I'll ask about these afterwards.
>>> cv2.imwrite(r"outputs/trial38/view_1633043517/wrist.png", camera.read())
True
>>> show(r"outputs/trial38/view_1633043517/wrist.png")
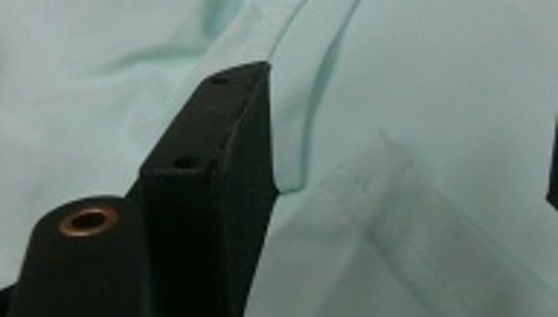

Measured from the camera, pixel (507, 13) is 15.3 cm away.
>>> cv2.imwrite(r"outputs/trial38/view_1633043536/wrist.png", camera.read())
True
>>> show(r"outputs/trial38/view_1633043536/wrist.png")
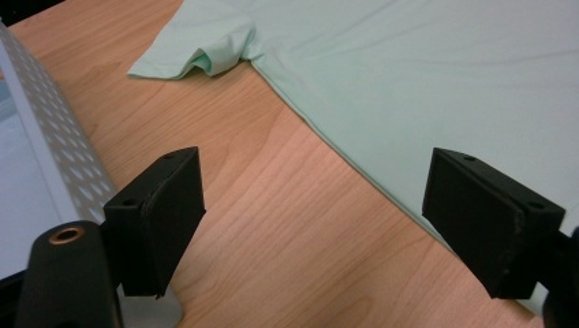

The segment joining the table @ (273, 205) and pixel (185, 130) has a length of 9.6 cm.
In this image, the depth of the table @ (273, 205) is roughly 18.0 cm.
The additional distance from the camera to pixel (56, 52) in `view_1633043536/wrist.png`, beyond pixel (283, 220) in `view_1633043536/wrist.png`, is 13.2 cm.
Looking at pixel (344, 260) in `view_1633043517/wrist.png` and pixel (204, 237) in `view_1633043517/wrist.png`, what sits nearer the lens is pixel (204, 237) in `view_1633043517/wrist.png`.
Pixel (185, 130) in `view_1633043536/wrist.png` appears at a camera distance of 22.3 cm.
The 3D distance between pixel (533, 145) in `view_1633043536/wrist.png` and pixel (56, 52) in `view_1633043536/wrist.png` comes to 42.4 cm.
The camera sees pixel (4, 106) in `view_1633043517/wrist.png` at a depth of 17.2 cm.
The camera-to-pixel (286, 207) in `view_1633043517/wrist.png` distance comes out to 14.4 cm.
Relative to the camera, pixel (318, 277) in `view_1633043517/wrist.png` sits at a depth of 13.6 cm.
